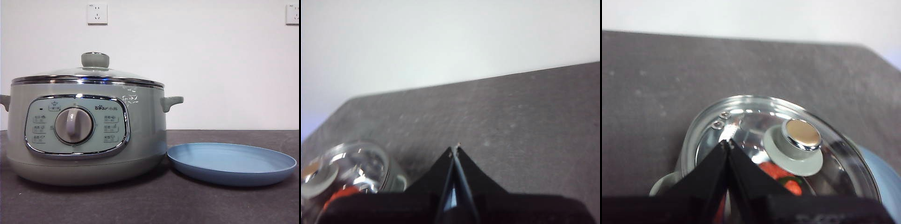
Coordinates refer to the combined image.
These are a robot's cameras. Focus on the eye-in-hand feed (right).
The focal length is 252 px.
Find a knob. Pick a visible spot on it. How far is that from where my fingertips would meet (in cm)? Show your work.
Where the fingertips would meet: at (726, 147), depth ≈ 13.3 cm
Knob: at (797, 142), depth ≈ 25.9 cm
Ahead = object depth - fingertip depth = 25.9 - 13.3 = 12.6 cm
Right of the fingertips ≈ 7.2 cm
Down from the fingertips ≈ 2.0 cm
Total distance = √(ahead² + right² + down²) = √(12.6² + 7.2² + 2.0²) = 14.6 cm
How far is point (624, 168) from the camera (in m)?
0.404
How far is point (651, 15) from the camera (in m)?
0.713
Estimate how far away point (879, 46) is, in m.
1.126
